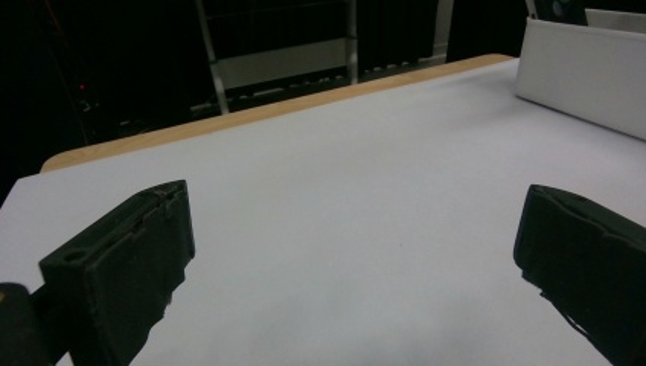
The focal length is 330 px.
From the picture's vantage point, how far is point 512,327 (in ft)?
0.60

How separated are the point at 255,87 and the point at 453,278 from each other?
214.2cm

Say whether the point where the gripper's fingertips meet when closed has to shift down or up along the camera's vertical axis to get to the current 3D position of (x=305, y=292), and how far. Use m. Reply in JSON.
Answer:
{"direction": "down", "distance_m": 0.061}

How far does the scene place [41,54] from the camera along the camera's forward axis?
1043mm

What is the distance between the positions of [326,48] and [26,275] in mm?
1797

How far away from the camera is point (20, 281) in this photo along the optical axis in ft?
0.76

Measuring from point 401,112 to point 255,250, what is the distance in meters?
0.27

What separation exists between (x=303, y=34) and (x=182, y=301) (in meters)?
1.88

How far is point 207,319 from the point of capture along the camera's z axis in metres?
0.20

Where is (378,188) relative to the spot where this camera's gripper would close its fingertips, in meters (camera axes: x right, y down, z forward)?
(0.040, -0.003, 0.180)

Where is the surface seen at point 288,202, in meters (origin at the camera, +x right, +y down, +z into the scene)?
(-0.030, 0.016, 0.287)

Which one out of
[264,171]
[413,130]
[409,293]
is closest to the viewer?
[409,293]

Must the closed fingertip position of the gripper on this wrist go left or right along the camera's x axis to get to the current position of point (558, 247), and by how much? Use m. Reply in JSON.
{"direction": "right", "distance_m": 0.045}

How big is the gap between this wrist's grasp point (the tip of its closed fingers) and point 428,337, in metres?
0.11

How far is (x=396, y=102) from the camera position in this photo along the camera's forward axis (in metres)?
0.45

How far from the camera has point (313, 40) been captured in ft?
6.08

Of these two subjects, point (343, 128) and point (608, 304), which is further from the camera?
point (343, 128)

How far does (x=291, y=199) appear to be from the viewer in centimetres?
29.0

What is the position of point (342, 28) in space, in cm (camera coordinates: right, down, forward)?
(10.9, -89.3, 189.7)

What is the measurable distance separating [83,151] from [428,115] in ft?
1.48

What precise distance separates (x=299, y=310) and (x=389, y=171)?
16.5 centimetres

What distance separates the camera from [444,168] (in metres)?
0.31

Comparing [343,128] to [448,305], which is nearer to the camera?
[448,305]

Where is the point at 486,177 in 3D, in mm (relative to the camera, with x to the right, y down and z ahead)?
(148, -5, 298)

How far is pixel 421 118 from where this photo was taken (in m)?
0.41

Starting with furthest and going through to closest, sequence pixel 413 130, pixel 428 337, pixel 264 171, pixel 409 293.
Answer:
pixel 413 130, pixel 264 171, pixel 409 293, pixel 428 337

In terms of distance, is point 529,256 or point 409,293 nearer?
point 529,256
